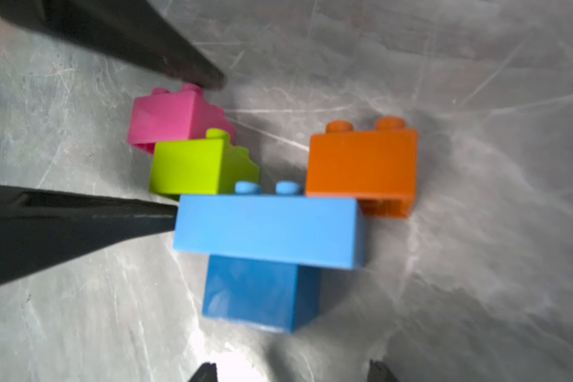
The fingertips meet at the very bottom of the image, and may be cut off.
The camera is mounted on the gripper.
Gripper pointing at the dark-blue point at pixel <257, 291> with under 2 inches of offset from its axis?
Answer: Yep.
